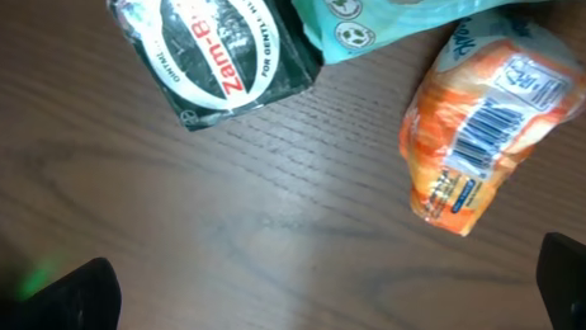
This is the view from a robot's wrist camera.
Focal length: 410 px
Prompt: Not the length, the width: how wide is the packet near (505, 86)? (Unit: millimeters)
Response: 42

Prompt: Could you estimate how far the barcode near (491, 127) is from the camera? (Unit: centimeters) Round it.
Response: 13

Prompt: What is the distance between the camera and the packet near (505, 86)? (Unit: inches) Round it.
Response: 5

